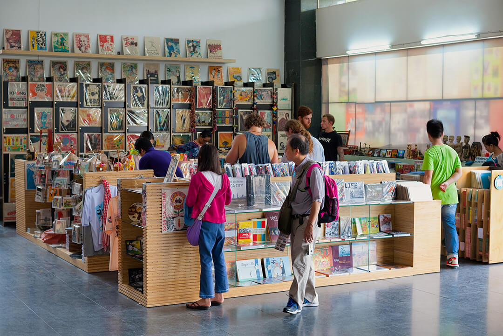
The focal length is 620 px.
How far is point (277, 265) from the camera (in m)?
6.31
